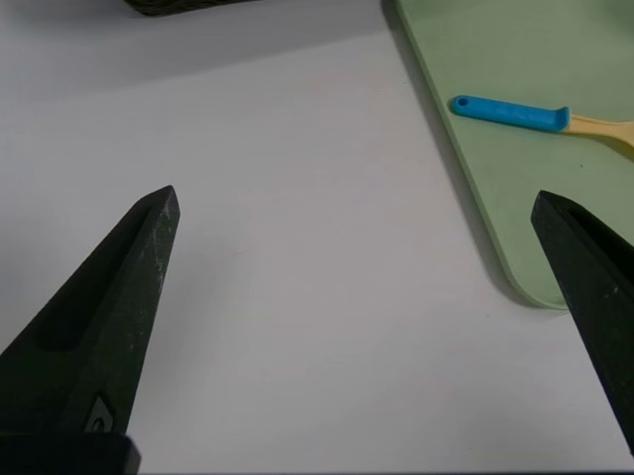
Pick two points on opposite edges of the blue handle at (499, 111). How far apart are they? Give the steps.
Real span ~ 8.0 cm
Endpoints: (450, 106), (569, 120)
Apparent span = sqrt((569 - 450)**2 + (120 - 106)**2) = 120 px
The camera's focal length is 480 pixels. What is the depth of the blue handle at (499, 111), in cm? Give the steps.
Distance from the camera = focal length * real span / apparent span = 480 * 8.0 / 120 = 32.0 cm
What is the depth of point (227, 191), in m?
0.301
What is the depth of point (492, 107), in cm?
32.4
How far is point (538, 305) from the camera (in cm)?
29.2
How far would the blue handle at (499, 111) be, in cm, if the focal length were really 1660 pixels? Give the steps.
Distance from the camera = focal length * real span / apparent span = 1660 * 8.0 / 120 = 110.7 cm
